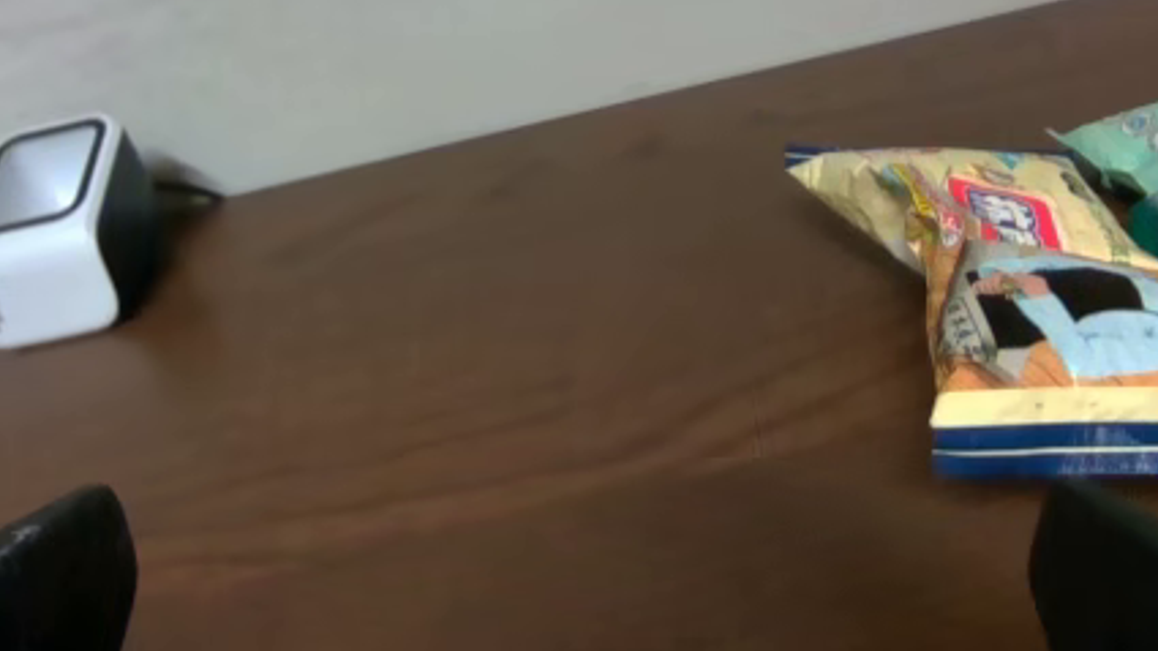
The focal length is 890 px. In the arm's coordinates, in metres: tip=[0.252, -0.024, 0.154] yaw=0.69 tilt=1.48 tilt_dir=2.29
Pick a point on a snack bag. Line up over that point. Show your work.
Snack bag: pixel (1118, 371)
Going straight down, the gripper lands: below the image
Error right in the image ≈ 0.126 m
Error up in the image ≈ 0.123 m
Image right, in the arm's axes = (cos(yaw), sin(yaw)) = (cos(0.69), sin(0.69)) = (0.771, 0.637)
Image up, in the arm's axes = (-sin(yaw), cos(yaw)) = (-0.637, 0.771)
Move = error right × image right + error up × image up = 0.126 × (0.771, 0.637) + 0.123 × (-0.637, 0.771) = (0.019, 0.175) m
New position = tip + move = (0.252, -0.024) + (0.019, 0.175) = (0.271, 0.151) m
Distance to move = √(0.019² + 0.175²) = 0.176 m
Lined up already (within 0.02 m)? 0.176 ≥ 0.02, so no
